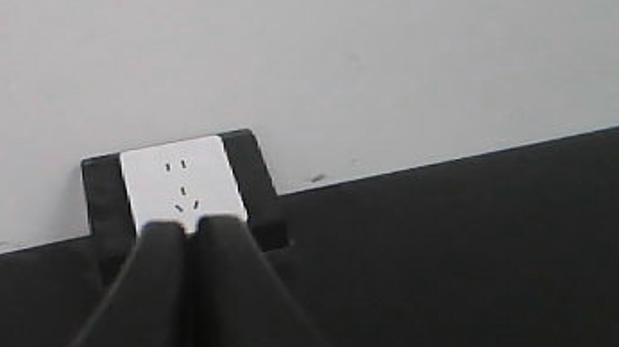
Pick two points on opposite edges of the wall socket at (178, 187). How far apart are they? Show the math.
Physical span ~ 8.7 cm
Edges: (128, 197), (235, 177)
Span in the image = sqrt((235 - 128)**2 + (197 - 177)**2) = 109 px
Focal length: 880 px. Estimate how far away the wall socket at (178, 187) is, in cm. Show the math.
Distance = focal length * physical span / span in the image = 880 * 8.7 / 109 = 70.2 cm
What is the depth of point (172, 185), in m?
0.694
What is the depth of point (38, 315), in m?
0.638
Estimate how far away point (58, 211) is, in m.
0.738
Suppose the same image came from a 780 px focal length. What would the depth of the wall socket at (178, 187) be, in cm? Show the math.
Distance = focal length * physical span / span in the image = 780 * 8.7 / 109 = 62.3 cm
